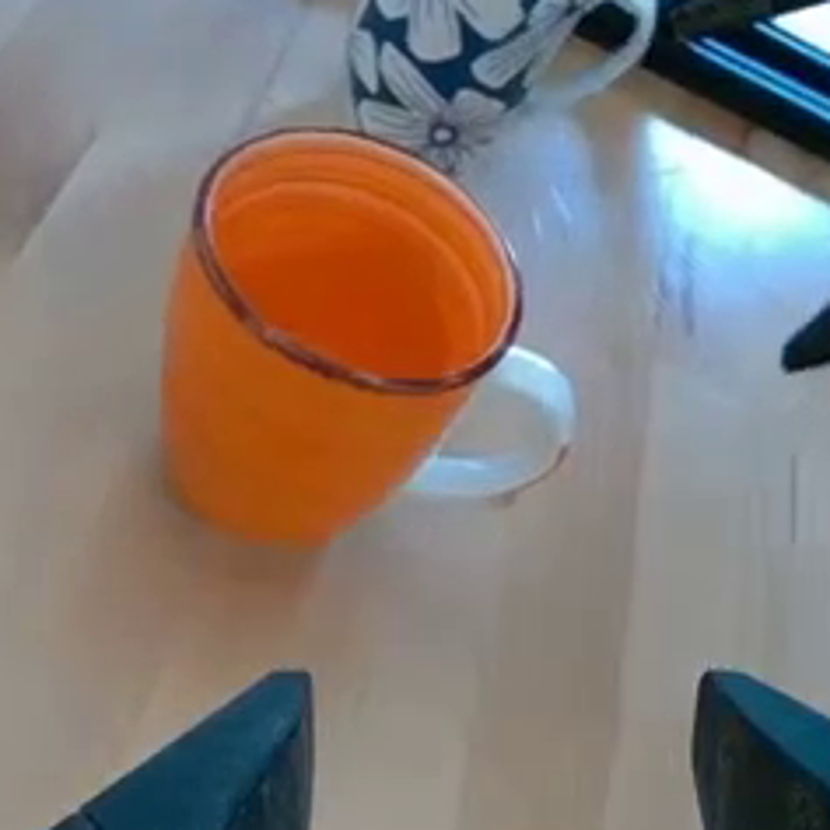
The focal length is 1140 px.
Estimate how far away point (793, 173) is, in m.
0.605
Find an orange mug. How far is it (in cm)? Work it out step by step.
Location: (341, 306)
Endpoints: (161, 373), (516, 279)
Span in pixels = √((516 - 161)² + (373 - 279)²) = 367 px
Actual span ≈ 9.8 cm
Depth = focal length × actual span / span in pixels = 1140 × 9.8 / 367 = 30.4 cm
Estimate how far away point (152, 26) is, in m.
0.473
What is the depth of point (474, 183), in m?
0.496
